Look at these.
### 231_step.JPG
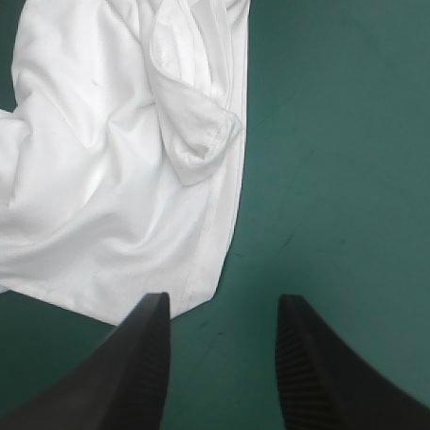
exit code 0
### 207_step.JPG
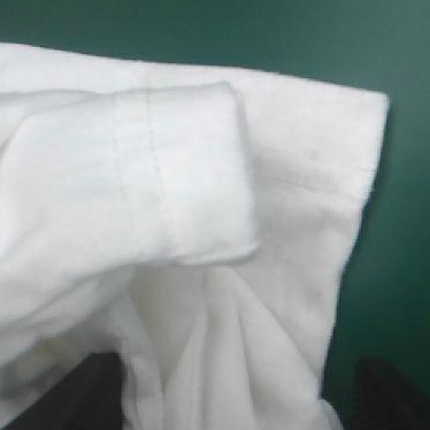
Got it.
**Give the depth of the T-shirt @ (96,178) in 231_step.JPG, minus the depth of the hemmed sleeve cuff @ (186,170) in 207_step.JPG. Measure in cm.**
25.0cm

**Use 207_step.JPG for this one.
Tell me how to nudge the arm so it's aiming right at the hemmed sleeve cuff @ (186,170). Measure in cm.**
0.9cm left and 5.1cm up

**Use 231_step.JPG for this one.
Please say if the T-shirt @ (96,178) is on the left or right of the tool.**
left

